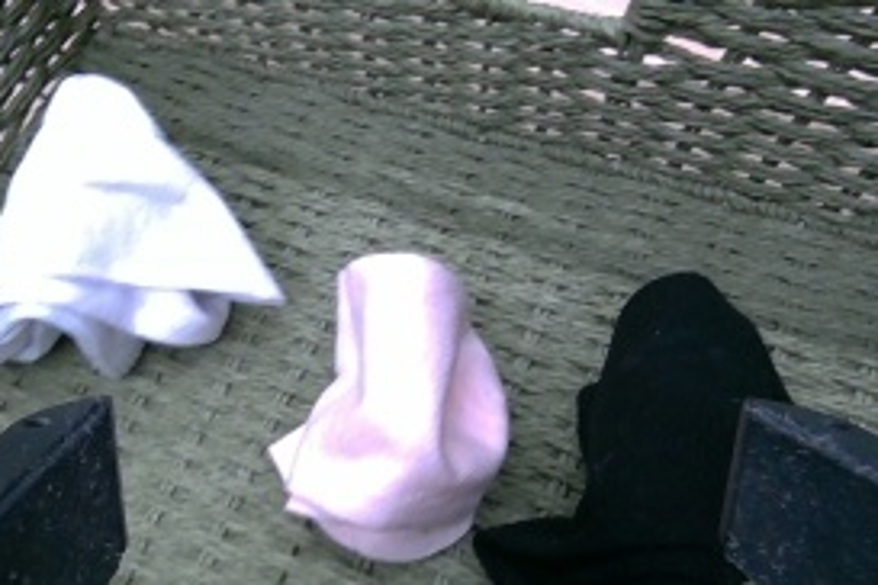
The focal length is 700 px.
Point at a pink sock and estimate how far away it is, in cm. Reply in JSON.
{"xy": [400, 413], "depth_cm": 19.0}
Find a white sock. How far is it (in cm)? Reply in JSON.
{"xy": [101, 233], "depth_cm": 22.0}
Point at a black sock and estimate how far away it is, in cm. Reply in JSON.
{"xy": [664, 448], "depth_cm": 17.3}
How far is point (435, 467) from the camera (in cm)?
18.9
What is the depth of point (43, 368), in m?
0.266
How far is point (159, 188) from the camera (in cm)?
22.5
